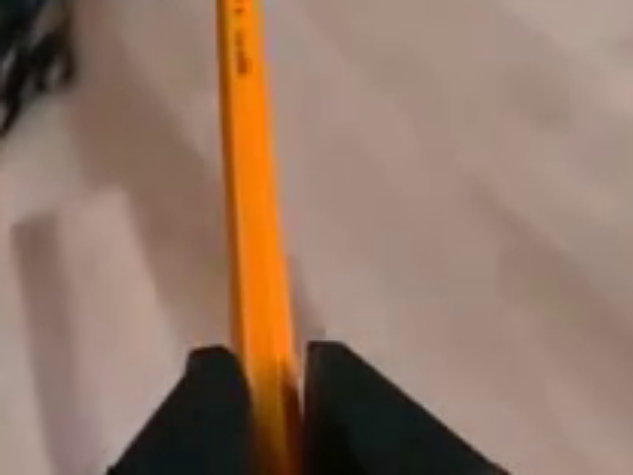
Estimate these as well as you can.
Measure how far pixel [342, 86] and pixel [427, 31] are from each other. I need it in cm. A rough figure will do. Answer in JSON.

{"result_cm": 5}

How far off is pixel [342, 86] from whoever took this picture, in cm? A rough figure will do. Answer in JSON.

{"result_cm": 39}

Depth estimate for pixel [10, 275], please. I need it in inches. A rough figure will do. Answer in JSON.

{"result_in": 13}

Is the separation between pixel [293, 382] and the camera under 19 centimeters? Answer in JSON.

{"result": true}

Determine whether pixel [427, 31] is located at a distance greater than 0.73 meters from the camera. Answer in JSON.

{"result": false}

